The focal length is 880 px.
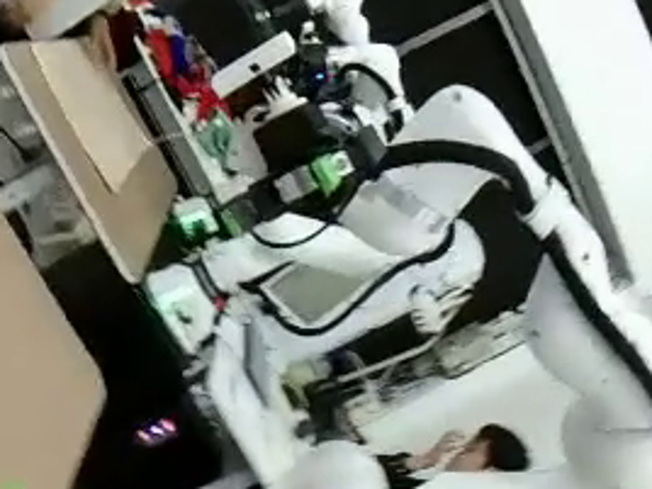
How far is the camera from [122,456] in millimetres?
2834

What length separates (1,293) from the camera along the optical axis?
0.895 meters

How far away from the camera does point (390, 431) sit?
4.895 m

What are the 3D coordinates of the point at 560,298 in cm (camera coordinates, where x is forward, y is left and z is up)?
(87.5, -23.9, -5.4)

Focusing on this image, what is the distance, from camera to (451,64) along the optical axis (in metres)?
5.072

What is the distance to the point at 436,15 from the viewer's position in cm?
496.7

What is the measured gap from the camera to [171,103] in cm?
377.3

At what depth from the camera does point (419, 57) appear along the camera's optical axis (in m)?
5.035

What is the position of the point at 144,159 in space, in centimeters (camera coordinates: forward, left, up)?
(257.2, 53.8, 25.5)

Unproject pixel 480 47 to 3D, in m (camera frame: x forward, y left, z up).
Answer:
(5.059, -0.907, 1.166)

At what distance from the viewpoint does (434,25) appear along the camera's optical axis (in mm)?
4983

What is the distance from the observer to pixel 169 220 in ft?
8.752
